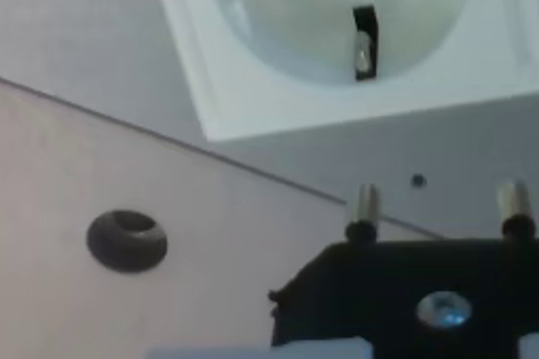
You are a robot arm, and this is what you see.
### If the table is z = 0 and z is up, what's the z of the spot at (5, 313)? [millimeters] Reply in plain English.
Its height is 0 mm.

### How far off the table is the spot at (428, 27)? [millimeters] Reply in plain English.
It's 45 mm up.

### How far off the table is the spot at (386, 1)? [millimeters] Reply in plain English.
It's 35 mm up.

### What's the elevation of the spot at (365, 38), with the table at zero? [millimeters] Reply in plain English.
Its height is 42 mm.

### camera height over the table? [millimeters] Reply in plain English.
It's 229 mm up.

